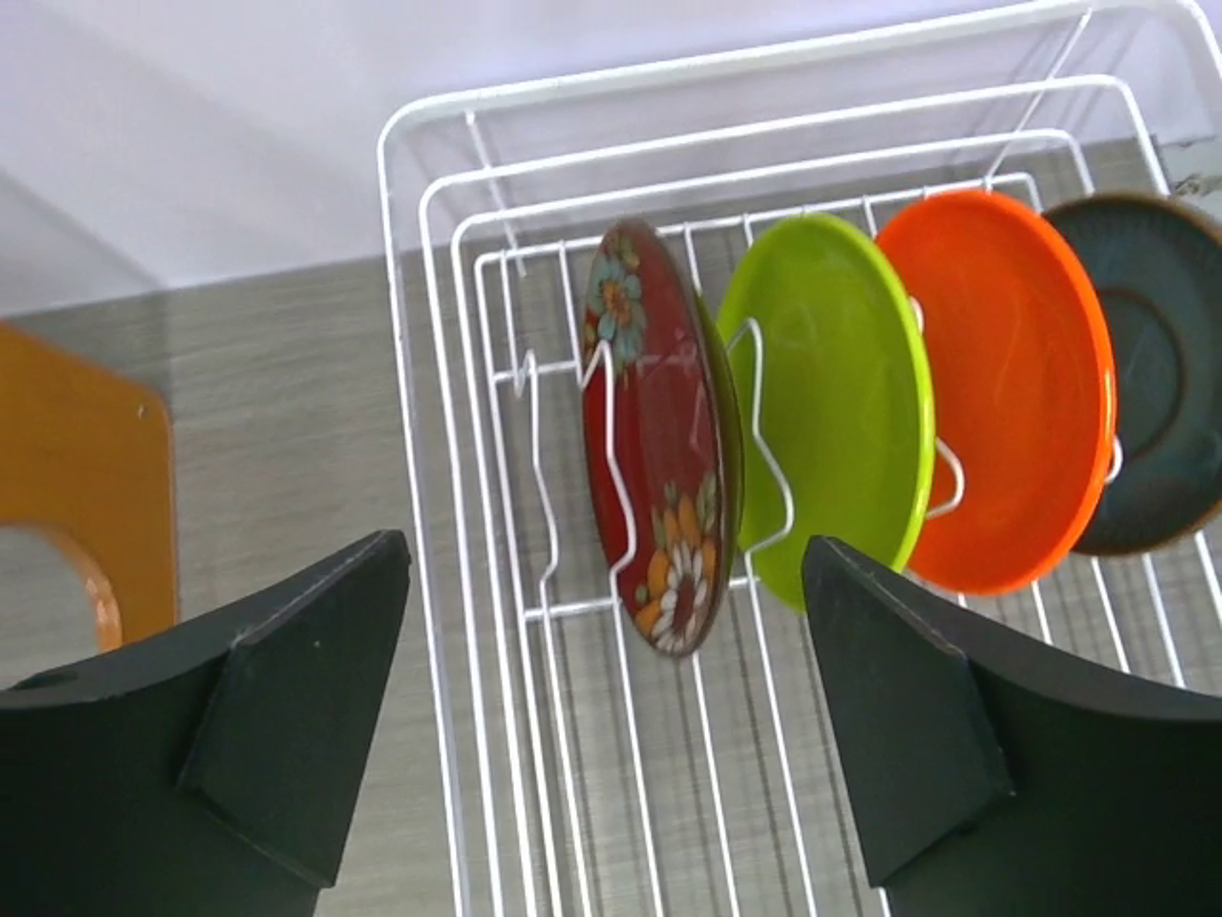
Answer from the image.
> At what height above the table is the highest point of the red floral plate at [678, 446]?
Its top is 15.5 centimetres up.
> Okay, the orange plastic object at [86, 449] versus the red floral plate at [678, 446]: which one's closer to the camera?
The red floral plate is the nearer one.
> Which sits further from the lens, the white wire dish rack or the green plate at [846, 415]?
That's the white wire dish rack.
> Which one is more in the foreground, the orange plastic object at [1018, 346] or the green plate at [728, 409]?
The nearer one is the green plate.
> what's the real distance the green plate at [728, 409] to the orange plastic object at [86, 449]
roughly 27.1 centimetres
